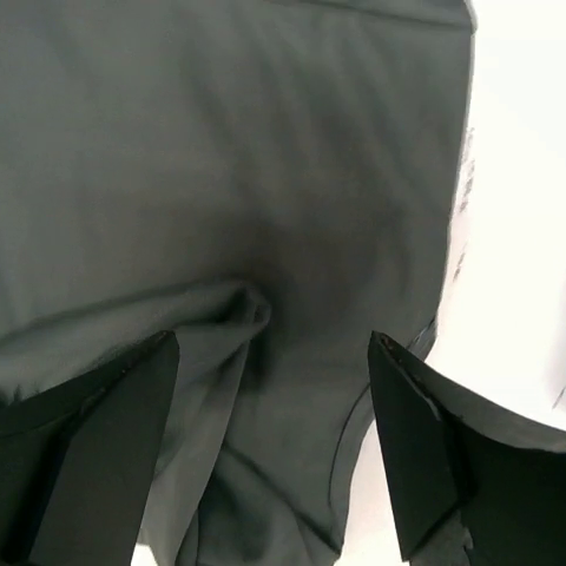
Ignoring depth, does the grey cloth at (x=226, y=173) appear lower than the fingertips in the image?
No.
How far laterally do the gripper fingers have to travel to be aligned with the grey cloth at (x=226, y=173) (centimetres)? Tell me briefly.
Close to 2.2 cm to the left.
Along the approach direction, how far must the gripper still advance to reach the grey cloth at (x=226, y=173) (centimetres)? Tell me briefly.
About 8.1 cm, forward only.
